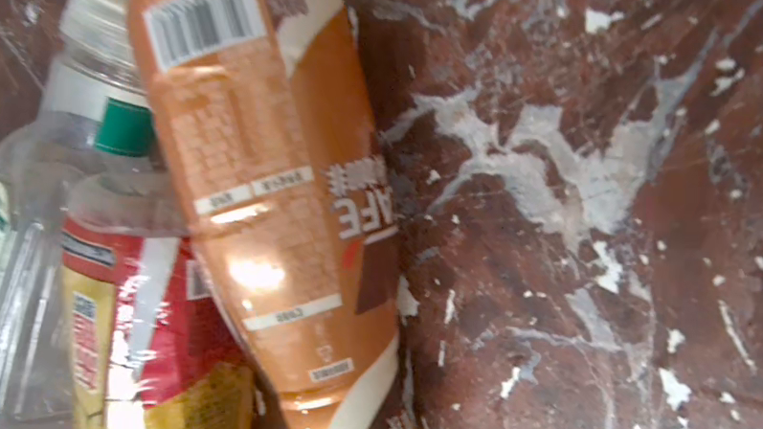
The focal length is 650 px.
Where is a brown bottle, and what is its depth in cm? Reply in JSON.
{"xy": [238, 20], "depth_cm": 15.4}
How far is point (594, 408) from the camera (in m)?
0.173
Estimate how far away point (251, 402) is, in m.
0.237
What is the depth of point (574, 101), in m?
0.167
